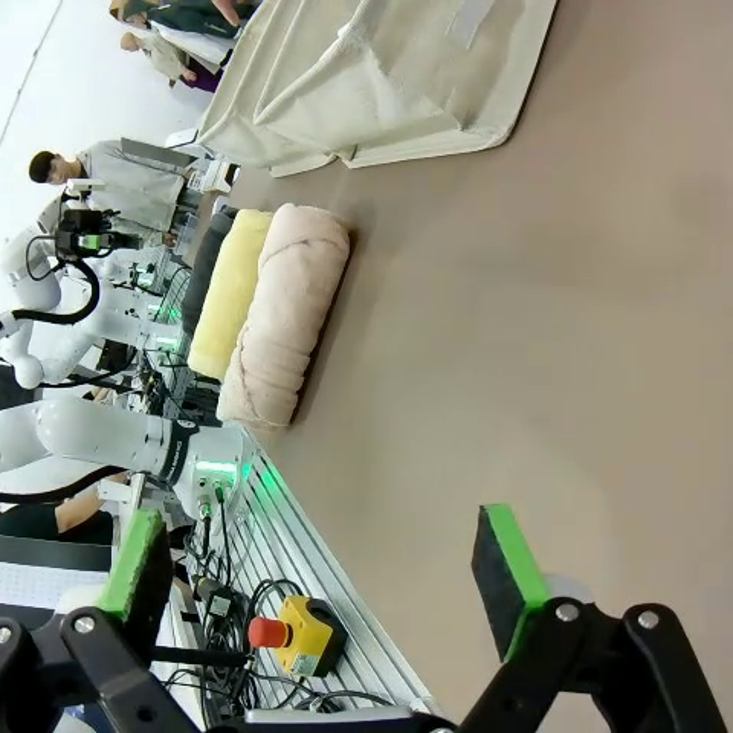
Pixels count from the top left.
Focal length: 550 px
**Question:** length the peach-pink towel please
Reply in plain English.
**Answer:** Taking its longest dimension, the peach-pink towel measures about 21.3 cm.

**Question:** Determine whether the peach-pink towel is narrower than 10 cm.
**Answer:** yes

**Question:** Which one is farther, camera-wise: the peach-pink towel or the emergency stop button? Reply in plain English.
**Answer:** Comparing the peach-pink towel with the emergency stop button, the object at greater depth is the emergency stop button.

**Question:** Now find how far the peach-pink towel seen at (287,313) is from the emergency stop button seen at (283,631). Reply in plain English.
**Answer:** The straight-line distance between the emergency stop button and the peach-pink towel is 37.3 cm.

